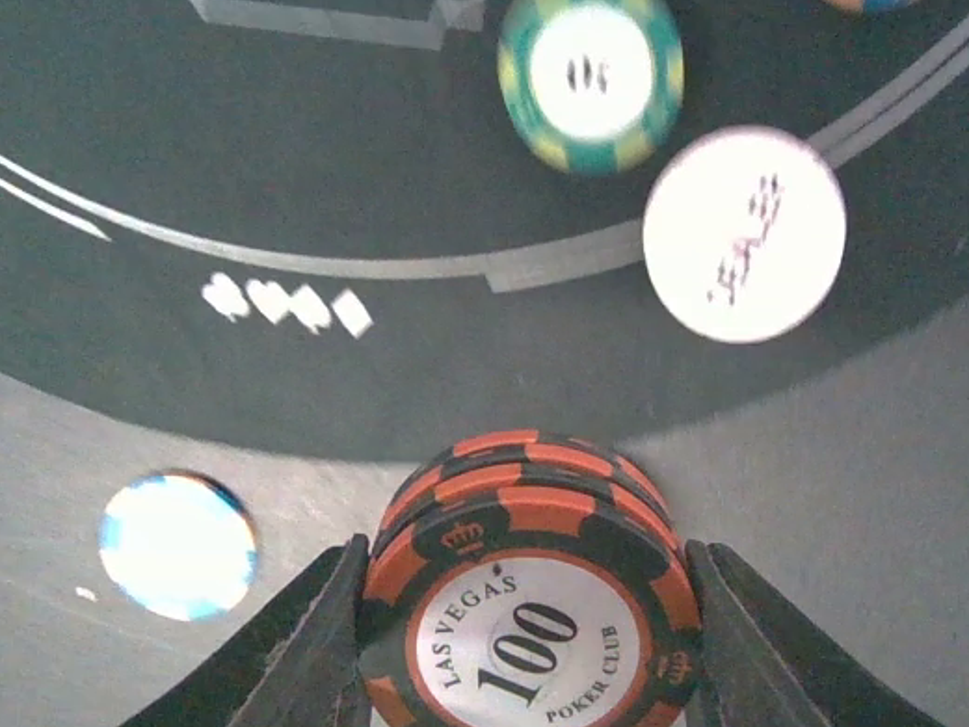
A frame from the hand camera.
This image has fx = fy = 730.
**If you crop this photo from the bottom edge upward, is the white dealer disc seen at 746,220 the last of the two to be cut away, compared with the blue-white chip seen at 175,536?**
yes

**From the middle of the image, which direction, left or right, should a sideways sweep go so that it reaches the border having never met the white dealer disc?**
left

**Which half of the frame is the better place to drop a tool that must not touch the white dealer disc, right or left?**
left

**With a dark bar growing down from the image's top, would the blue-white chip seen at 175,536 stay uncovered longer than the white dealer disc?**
yes

